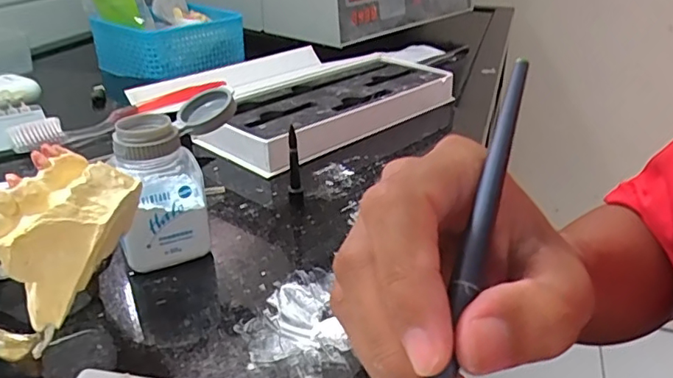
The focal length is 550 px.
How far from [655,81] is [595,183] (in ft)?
0.74

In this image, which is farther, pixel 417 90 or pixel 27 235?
pixel 417 90

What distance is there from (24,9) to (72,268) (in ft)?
2.27

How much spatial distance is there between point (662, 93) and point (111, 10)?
39.12 inches

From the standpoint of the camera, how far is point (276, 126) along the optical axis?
37.5 cm

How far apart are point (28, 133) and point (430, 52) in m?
0.47

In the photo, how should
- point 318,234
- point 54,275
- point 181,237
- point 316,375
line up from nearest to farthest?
1. point 54,275
2. point 316,375
3. point 181,237
4. point 318,234

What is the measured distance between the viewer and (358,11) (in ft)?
2.13

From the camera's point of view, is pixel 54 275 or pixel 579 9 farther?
pixel 579 9

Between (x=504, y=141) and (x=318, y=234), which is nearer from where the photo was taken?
(x=504, y=141)

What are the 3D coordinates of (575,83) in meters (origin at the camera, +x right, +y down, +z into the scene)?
(0.464, -0.205, 1.064)

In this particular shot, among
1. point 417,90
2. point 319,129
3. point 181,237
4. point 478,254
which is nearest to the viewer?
point 478,254

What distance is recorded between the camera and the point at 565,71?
41.72 inches

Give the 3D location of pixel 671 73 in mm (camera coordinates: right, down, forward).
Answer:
(640, -222, 1048)

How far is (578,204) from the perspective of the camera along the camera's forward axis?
3.753 feet

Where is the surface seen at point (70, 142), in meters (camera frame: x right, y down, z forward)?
(-0.196, -0.034, 0.403)

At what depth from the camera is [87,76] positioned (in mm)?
589

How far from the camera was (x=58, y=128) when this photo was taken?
0.39 m

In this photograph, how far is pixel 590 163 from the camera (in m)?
1.12

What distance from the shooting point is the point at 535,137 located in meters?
1.09

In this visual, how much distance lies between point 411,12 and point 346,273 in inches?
24.82

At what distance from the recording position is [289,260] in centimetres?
27.4

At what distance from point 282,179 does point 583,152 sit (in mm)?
930
